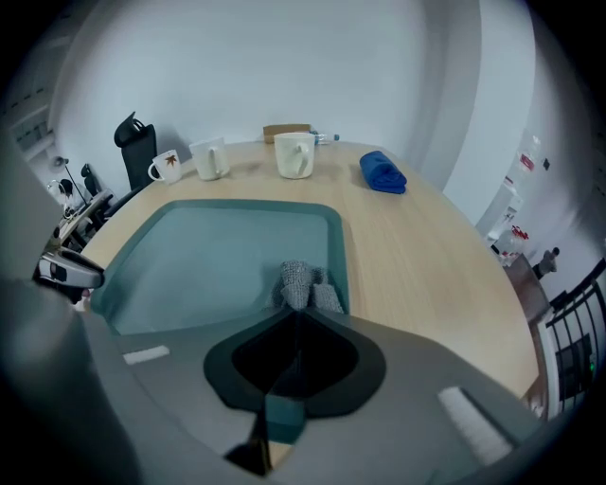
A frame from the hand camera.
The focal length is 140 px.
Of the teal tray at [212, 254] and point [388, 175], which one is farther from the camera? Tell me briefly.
Point [388, 175], by depth.
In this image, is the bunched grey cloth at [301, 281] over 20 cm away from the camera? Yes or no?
no
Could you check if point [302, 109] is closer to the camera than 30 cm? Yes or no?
no
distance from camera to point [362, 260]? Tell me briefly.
Point [362, 260] sits about 15.2 cm away.
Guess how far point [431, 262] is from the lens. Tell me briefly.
About 14.4 cm from the camera.
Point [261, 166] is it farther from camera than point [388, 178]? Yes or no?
yes
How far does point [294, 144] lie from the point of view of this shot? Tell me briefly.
Estimated at 24.5 cm.
